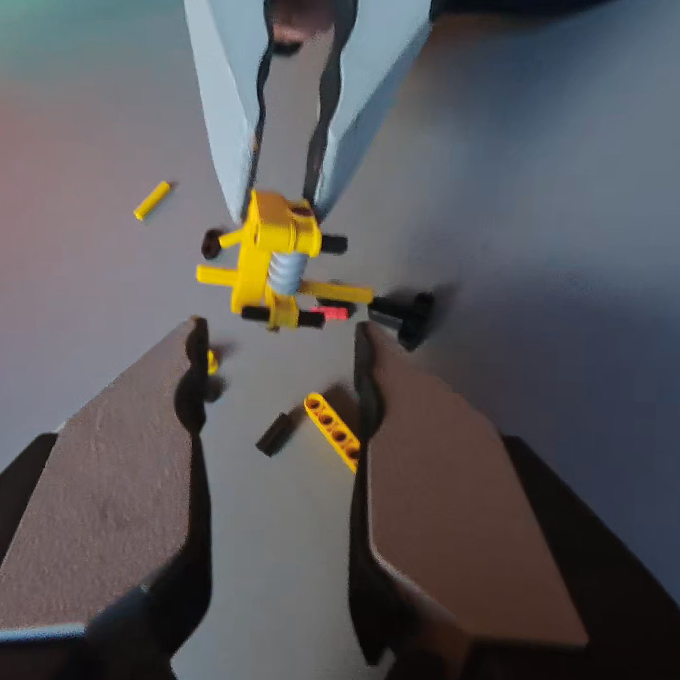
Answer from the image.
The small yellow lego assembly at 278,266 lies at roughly 148 mm from the camera.
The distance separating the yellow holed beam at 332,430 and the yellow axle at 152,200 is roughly 154 mm.
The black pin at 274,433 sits 192 mm from the camera.
